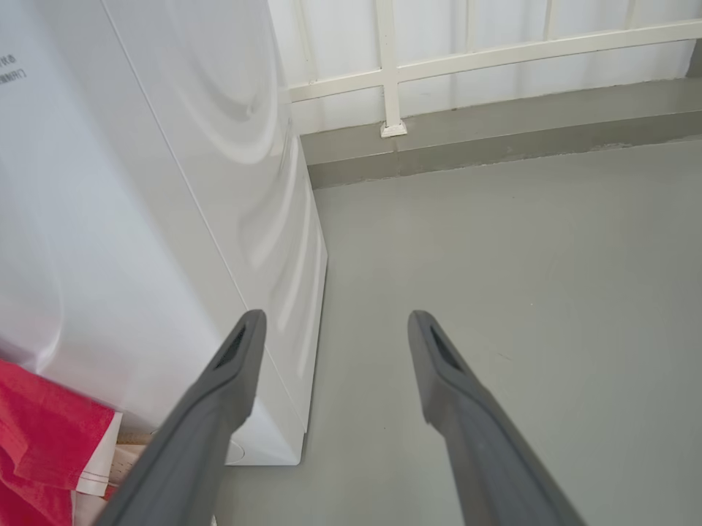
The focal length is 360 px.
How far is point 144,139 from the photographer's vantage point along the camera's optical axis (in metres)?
0.197

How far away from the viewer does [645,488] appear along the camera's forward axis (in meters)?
0.384

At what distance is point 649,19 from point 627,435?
3.436 ft

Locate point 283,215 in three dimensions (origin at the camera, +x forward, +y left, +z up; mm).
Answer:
(456, 87, 61)

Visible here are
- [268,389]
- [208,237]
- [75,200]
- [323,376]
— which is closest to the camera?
[75,200]

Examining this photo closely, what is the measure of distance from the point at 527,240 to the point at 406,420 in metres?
0.444

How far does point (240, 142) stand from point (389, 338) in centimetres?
38.6

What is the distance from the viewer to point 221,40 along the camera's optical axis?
0.310 metres

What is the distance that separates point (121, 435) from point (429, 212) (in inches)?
28.21

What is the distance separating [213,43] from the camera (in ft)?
0.955

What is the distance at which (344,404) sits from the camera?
20.10 inches

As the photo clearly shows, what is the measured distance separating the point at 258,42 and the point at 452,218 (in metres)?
0.557

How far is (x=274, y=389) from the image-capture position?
0.367m

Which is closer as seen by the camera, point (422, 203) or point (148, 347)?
point (148, 347)

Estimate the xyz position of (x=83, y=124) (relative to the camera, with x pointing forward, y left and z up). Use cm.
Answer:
(16.1, 12.9, 6.7)

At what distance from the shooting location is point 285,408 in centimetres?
40.2

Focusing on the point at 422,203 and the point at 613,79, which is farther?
the point at 613,79

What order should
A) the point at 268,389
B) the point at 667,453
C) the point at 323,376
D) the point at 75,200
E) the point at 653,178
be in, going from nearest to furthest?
the point at 75,200 < the point at 268,389 < the point at 667,453 < the point at 323,376 < the point at 653,178

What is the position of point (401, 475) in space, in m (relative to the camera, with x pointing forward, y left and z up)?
(0.429, -0.060, -0.254)

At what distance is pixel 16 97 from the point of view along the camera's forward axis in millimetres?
152

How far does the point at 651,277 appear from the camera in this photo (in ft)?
1.970

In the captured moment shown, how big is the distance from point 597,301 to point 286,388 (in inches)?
19.65
